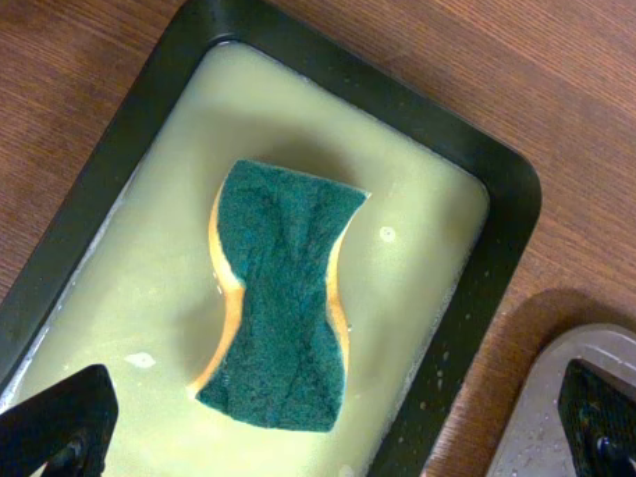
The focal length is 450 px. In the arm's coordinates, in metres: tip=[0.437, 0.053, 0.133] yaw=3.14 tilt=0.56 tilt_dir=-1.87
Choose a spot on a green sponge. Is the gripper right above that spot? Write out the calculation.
Green sponge: at (273, 378)
Where the gripper would land: (294, 319)
Gap right in the image ≈ -0.009 m
Gap up in the image ≈ -0.026 m
Image right, in the arm's axes = (cos(yaw), sin(yaw)) = (cos(3.14), sin(3.14)) = (-1.000, 0.002)
Image up, in the arm's axes = (-sin(yaw), cos(yaw)) = (-0.002, -1.000)
Move = gap right × image right + gap up × image up = -0.009 × (-1.000, 0.002) + (-0.026) × (-0.002, -1.000) = (0.009, 0.026) m
New position = tip + move = (0.437, 0.053) + (0.009, 0.026) = (0.446, 0.079) m
Length of the move = √(0.009² + 0.026²) = 0.028 m
Lined up (within 0.02 m)? 0.028 ≥ 0.02, so no
